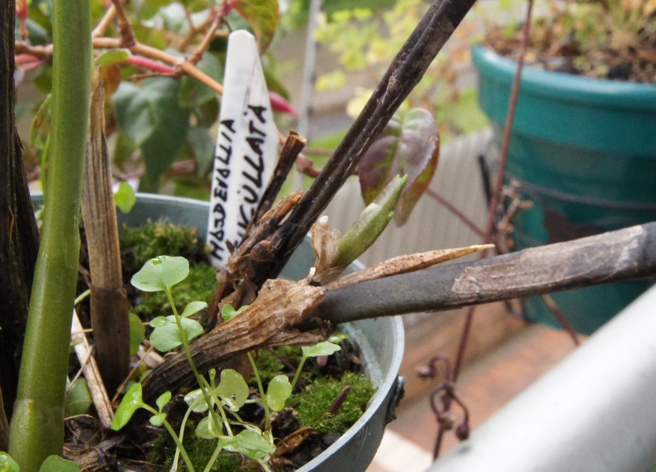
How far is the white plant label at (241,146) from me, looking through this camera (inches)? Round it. 12 in.
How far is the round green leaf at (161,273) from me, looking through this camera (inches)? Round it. 9 in.
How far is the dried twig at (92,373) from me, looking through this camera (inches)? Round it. 10 in.
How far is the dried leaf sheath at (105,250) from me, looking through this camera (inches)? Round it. 10 in.
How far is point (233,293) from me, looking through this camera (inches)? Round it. 10 in.
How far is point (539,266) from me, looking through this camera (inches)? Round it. 8 in.
